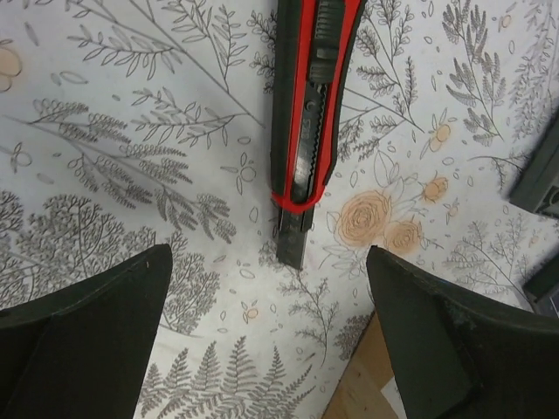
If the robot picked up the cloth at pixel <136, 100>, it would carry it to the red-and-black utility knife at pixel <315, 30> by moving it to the right in the frame.
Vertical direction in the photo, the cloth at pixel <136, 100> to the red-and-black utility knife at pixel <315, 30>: up.
